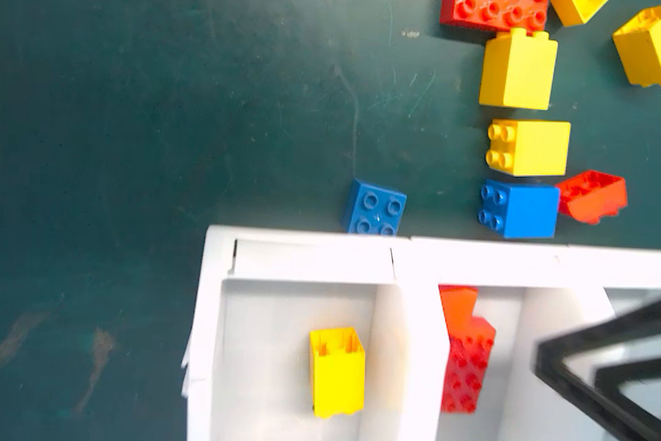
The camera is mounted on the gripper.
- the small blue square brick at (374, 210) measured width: 3.5 centimeters
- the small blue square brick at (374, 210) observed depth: 27.1 centimeters
